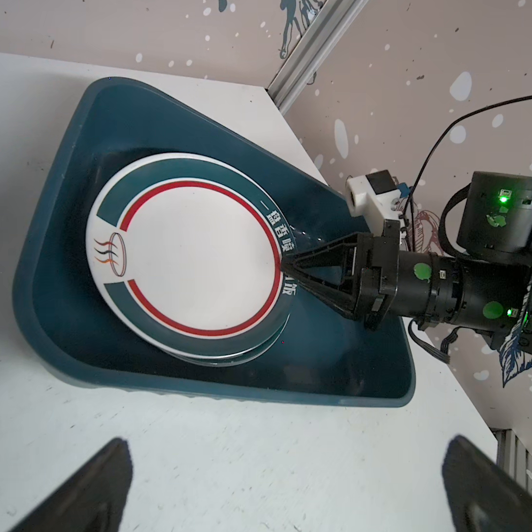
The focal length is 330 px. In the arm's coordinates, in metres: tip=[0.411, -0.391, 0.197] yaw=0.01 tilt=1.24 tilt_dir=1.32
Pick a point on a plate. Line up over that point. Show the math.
Plate: pixel (189, 238)
Where the gripper would land: (111, 510)
Error right in the picture ≈ 0.001 m
Error up in the picture ≈ 0.191 m
Picture right, in the arm's axes = (cos(yaw), sin(yaw)) = (cos(0.01), sin(0.01)) = (1.000, 0.010)
Picture up, in the arm's axes = (-sin(yaw), cos(yaw)) = (-0.010, 1.000)
Move = error right × picture right + error up × picture up = 0.001 × (1.000, 0.010) + 0.191 × (-0.010, 1.000) = (-0.001, 0.191) m
Goal = tip + move = (0.411, -0.391) + (-0.001, 0.191) = (0.410, -0.200) m
Length of the move = √((-0.001)² + 0.191²) = 0.191 m
Lined up before moving (within 0.02 m)? 0.191 ≥ 0.02, so no
